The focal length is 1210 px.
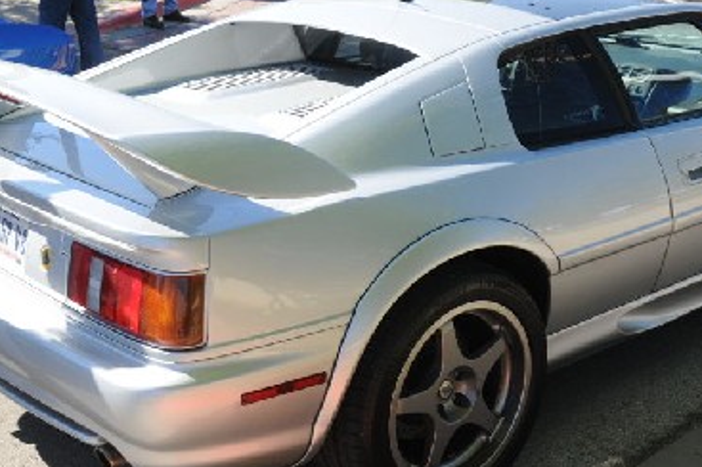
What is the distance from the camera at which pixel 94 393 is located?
3179 mm

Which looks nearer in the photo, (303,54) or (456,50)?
(456,50)

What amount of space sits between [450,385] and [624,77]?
4.58 feet

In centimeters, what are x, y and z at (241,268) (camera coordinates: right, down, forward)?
(-28, 9, 312)

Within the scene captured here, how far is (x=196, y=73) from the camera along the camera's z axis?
4615mm

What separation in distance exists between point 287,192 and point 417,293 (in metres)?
0.52

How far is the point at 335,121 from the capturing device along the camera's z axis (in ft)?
11.7

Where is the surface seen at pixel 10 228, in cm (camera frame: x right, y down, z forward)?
(-99, -2, 360)

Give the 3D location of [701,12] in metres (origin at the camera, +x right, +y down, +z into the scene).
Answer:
(1.34, -0.84, 4.55)

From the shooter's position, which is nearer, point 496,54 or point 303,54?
point 496,54

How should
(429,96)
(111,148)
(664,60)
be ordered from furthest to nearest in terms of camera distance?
(664,60), (429,96), (111,148)

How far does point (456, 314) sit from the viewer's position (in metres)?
3.50

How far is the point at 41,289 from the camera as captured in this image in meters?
3.46

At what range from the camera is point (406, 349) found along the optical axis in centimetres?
340

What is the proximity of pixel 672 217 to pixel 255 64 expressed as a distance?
65.3 inches

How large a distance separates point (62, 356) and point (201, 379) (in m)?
0.44

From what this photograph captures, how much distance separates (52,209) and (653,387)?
7.44 feet

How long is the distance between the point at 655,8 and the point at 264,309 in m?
2.10

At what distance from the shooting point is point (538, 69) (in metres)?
3.98

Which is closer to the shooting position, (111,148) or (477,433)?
(111,148)

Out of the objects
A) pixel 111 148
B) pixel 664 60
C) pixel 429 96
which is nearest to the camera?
pixel 111 148

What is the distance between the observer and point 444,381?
360cm

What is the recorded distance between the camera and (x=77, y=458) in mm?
4069
